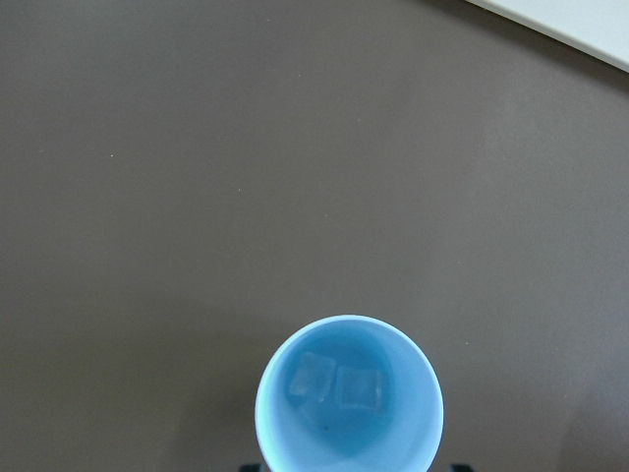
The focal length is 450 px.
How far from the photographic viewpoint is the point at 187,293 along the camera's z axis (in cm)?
27.3

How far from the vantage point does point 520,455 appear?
261 millimetres

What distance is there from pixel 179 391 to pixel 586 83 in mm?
329

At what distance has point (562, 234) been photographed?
287 mm

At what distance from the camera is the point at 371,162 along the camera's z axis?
0.958ft

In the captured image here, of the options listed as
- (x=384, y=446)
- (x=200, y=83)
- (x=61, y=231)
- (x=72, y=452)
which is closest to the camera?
(x=384, y=446)

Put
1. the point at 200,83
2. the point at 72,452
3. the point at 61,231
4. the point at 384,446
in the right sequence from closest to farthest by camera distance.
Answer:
1. the point at 384,446
2. the point at 72,452
3. the point at 61,231
4. the point at 200,83

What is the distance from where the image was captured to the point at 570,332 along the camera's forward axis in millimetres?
275

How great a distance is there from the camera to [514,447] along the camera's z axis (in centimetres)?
26.2

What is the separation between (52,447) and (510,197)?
31.0 cm

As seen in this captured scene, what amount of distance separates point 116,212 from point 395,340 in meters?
0.187

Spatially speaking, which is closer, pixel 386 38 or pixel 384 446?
pixel 384 446

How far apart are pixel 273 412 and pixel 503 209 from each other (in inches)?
7.33

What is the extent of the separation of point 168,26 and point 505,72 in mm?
230

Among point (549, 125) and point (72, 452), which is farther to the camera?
point (549, 125)

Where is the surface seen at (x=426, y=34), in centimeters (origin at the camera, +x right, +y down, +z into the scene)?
(7.5, -13.6, 31.0)

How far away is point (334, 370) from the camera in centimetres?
26.1

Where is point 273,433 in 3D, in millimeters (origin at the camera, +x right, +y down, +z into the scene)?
(-19, 89, 203)

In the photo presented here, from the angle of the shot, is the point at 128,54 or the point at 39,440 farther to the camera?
the point at 128,54

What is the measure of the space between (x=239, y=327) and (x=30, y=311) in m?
0.123

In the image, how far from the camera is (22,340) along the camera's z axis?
26.4 centimetres

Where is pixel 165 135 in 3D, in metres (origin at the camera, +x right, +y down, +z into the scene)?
(-0.096, -0.064, 0.291)

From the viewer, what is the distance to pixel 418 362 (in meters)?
0.196
